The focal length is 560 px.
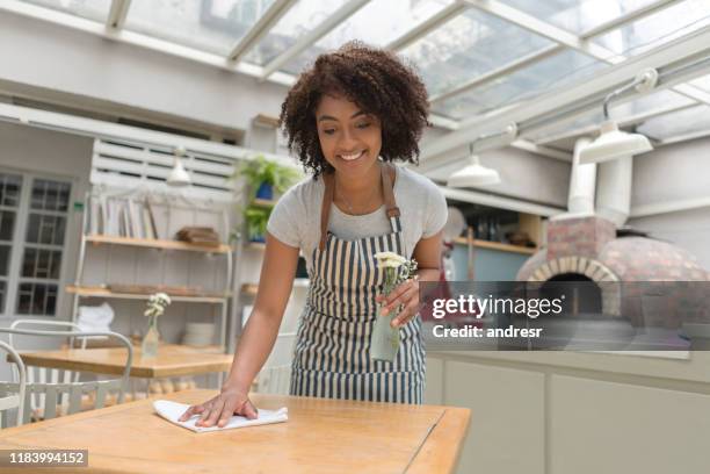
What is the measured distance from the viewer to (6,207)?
513 cm

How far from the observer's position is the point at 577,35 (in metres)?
4.29

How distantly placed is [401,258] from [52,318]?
16.9ft

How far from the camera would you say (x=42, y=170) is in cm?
523

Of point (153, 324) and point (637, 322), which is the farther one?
point (153, 324)

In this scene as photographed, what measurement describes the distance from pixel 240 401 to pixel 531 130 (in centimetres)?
412

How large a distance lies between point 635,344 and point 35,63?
4515 millimetres

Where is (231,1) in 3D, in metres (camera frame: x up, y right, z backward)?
(1.74, -0.91, -4.11)

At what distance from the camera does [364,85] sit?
1287mm

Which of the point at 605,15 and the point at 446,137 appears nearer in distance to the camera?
the point at 605,15

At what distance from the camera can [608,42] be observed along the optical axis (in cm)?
436

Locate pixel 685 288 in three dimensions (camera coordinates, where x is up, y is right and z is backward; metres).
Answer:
(-0.25, 1.61, -2.71)

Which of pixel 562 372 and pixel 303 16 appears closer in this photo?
pixel 562 372

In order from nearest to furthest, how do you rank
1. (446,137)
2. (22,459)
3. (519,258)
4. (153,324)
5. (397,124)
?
1. (22,459)
2. (397,124)
3. (153,324)
4. (446,137)
5. (519,258)

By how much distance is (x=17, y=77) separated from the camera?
13.9 ft

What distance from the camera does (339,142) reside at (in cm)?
128

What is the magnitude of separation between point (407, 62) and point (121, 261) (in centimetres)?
406

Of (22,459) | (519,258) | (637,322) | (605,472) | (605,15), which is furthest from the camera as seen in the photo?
(519,258)

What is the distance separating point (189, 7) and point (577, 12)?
2865 millimetres

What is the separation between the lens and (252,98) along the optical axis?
207 inches

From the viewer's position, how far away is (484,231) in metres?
7.55

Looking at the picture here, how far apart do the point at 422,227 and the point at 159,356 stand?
1.97 metres

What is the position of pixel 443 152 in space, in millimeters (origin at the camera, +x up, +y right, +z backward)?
(849, 896, -5613)
